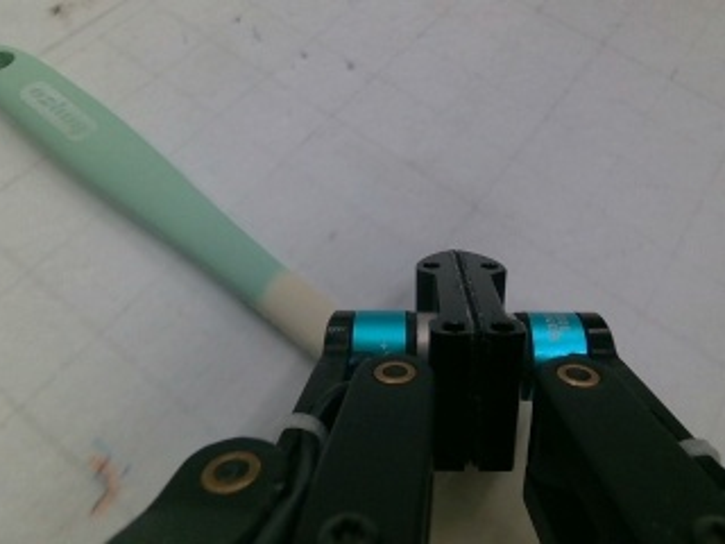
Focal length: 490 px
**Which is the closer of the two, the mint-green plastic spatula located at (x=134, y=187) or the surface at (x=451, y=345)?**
the surface at (x=451, y=345)

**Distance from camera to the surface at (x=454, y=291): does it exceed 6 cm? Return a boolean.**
true

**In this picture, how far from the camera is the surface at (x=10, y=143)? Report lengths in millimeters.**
136 mm

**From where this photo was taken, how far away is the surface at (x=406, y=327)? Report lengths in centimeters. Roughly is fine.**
8 cm

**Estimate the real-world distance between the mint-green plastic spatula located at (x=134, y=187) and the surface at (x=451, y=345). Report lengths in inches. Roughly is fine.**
4 in

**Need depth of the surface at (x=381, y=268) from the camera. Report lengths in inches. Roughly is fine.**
5 in

